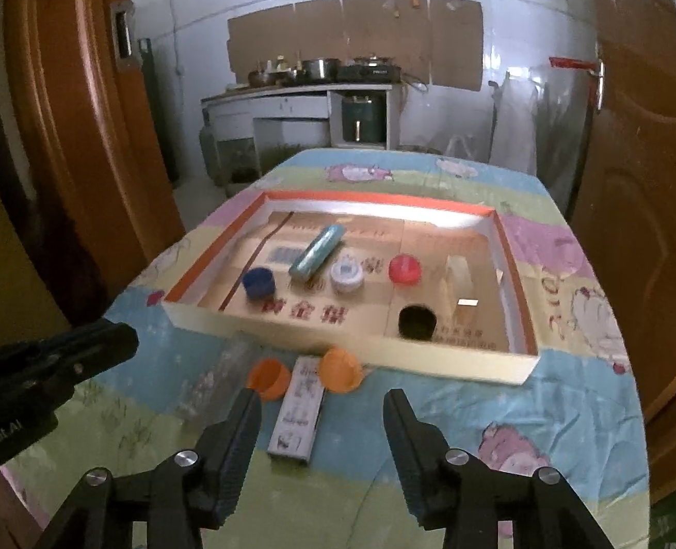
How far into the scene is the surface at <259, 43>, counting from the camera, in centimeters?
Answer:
186.3 centimeters from the camera.
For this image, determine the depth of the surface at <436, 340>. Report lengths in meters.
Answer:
0.236 meters from the camera.
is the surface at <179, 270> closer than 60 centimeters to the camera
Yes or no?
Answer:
yes
